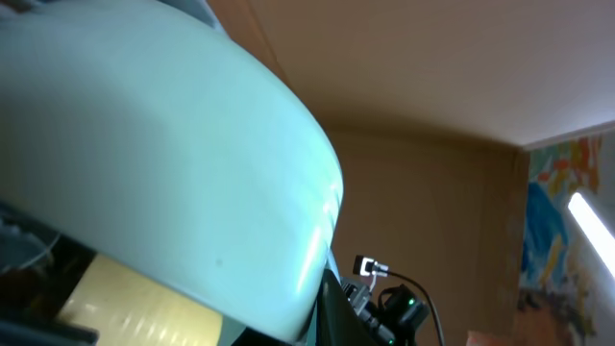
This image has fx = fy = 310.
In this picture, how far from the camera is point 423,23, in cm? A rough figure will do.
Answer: 42 cm or so.
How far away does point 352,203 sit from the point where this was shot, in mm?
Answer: About 1114 mm from the camera.
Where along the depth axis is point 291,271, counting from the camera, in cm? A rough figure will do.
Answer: 8 cm, roughly.
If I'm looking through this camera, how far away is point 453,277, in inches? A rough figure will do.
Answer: 40 in from the camera.
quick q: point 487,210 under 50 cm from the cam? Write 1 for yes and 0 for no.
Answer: 0
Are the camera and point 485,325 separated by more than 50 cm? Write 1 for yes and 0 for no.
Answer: 1
